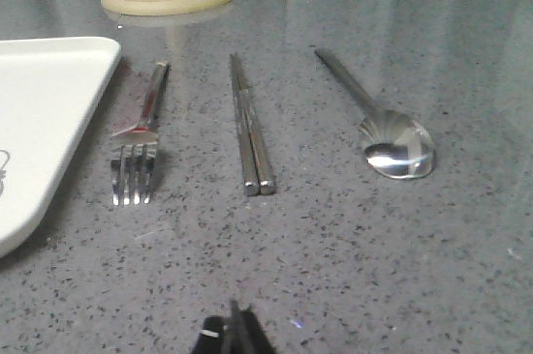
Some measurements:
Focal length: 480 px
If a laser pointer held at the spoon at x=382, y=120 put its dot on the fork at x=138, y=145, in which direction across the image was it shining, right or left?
left

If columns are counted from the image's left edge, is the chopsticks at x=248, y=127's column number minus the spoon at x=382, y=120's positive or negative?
negative

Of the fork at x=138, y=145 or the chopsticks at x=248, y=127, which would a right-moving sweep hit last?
the chopsticks

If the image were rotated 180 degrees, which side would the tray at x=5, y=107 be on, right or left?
right

